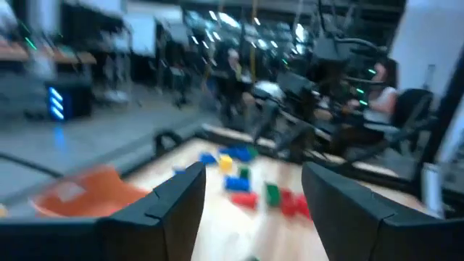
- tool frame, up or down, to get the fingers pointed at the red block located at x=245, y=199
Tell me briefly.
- Move down.
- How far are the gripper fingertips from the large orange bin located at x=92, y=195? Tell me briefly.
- 41.2 cm.
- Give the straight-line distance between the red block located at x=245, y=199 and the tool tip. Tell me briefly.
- It's 42.9 cm.
